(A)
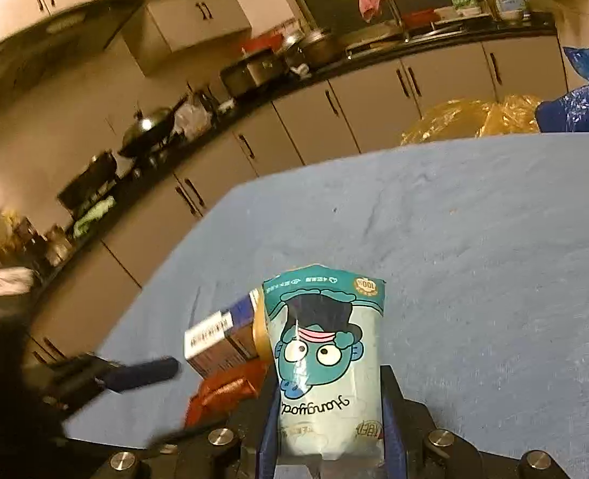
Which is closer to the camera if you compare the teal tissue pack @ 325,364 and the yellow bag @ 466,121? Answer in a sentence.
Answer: For the teal tissue pack @ 325,364 versus the yellow bag @ 466,121, closer to the camera is the teal tissue pack.
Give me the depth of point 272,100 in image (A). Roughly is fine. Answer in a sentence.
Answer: The camera is separated from point 272,100 in image (A) by 1673 millimetres.
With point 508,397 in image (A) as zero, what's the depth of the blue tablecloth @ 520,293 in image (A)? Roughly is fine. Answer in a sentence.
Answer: Taking point 508,397 in image (A) as the reference, the blue tablecloth @ 520,293 in image (A) is farther away by 48 millimetres.
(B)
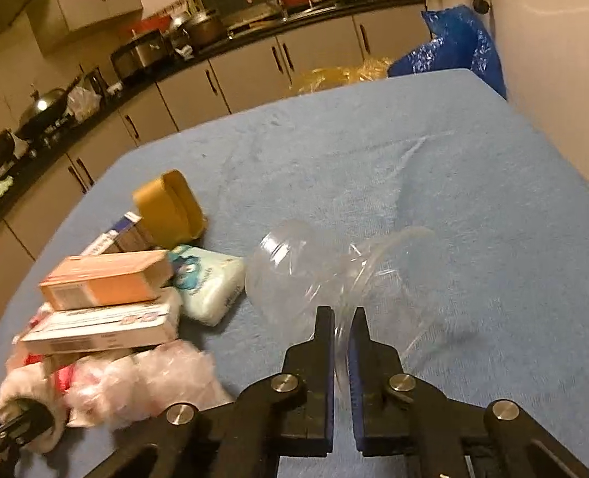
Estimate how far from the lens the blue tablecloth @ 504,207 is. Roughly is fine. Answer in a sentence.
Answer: Along the camera's viewing axis, the blue tablecloth @ 504,207 is 209 millimetres out.
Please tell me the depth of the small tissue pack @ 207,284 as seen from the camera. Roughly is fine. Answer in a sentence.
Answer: From the lens, the small tissue pack @ 207,284 is about 222 millimetres away.
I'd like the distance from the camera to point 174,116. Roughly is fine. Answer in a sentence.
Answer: Measured from the camera, point 174,116 is 1722 millimetres away.
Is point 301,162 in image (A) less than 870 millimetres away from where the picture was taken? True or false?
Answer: False
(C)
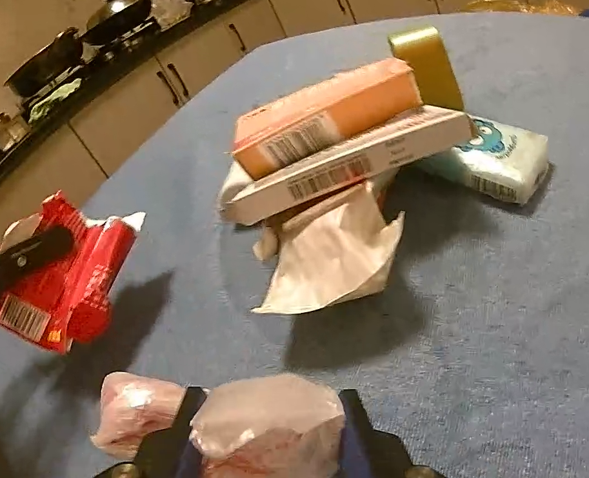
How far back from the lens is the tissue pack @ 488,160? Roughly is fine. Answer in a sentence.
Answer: Looking through the camera, the tissue pack @ 488,160 is about 182 millimetres away.
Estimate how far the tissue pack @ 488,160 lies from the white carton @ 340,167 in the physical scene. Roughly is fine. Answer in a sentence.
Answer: In the real scene, the white carton @ 340,167 and the tissue pack @ 488,160 are separated by 84 millimetres, point to point.
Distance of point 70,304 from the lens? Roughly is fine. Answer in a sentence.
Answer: The distance between the lens and point 70,304 is 178 millimetres.
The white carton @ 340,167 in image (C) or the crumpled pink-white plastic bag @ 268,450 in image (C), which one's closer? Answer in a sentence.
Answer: From the camera's viewpoint, the closer of the crumpled pink-white plastic bag @ 268,450 in image (C) and the white carton @ 340,167 in image (C) is the crumpled pink-white plastic bag.
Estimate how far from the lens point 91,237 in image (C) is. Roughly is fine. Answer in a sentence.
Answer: From where the picture was taken, point 91,237 in image (C) is about 201 millimetres away.
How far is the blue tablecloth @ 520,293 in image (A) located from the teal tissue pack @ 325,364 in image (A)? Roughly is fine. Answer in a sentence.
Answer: Taking depth into account, the blue tablecloth @ 520,293 in image (A) and the teal tissue pack @ 325,364 in image (A) are 167 millimetres apart.
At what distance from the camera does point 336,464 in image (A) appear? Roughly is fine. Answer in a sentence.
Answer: The distance between the lens and point 336,464 in image (A) is 78 millimetres.
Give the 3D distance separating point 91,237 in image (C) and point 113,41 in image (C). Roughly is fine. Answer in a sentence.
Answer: The straight-line distance between point 91,237 in image (C) and point 113,41 in image (C) is 1469 millimetres.
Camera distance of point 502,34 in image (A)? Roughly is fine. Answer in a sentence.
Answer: The depth of point 502,34 in image (A) is 951 millimetres.
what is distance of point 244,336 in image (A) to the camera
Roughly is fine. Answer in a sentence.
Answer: Seen from the camera, point 244,336 in image (A) lies at a depth of 243 millimetres.
